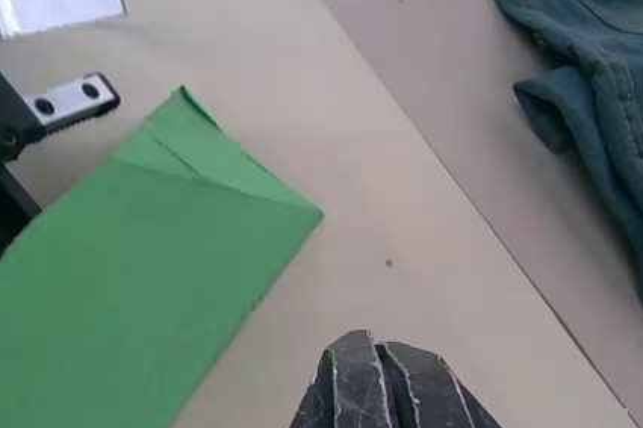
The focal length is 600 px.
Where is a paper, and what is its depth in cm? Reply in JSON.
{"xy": [29, 389], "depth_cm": 15.3}
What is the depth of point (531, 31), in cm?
40.6
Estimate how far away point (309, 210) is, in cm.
23.8
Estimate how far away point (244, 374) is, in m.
0.201
